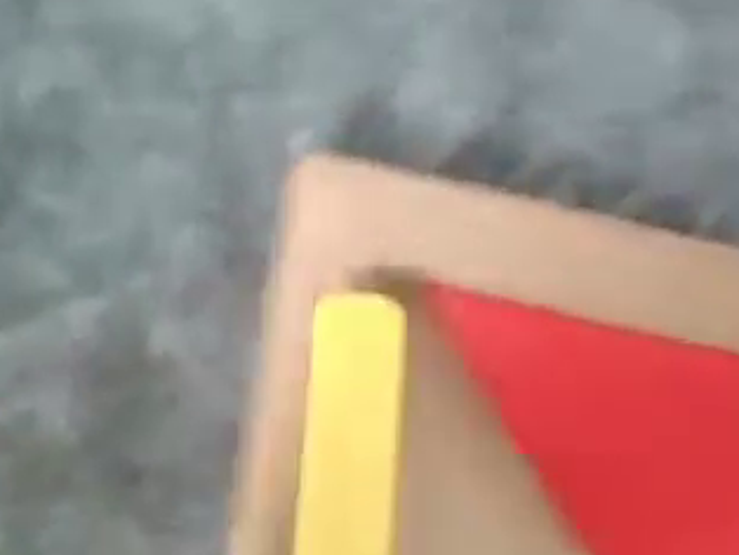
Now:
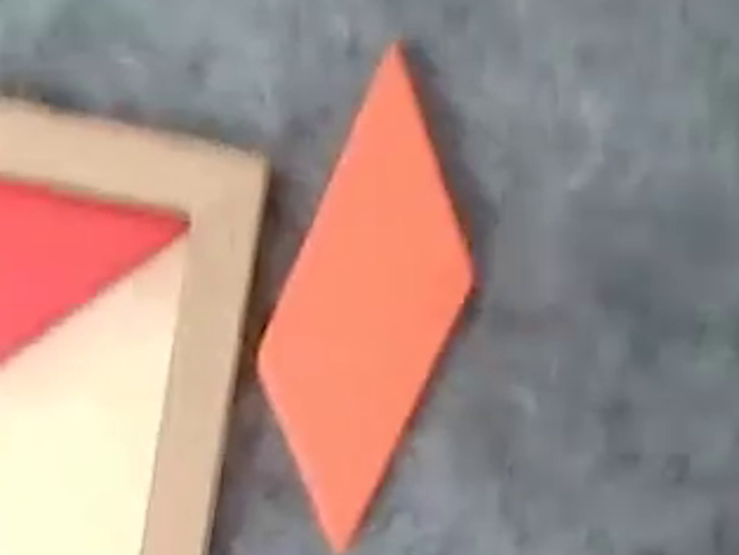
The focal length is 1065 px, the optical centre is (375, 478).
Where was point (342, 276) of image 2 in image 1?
out of view
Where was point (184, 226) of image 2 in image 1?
out of view
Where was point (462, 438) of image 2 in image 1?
out of view
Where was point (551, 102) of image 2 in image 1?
out of view
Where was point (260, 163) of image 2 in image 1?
out of view
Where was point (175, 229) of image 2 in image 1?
out of view
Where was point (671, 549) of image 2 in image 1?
out of view
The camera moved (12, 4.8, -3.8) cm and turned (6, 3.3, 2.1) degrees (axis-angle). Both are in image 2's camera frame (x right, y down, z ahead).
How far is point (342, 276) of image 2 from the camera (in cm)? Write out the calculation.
In image 1: out of view, so can't triangulate
Depth ≈ 15.8 cm
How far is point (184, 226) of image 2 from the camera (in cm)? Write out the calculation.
In image 1: out of view, so can't triangulate
Depth ≈ 15.6 cm
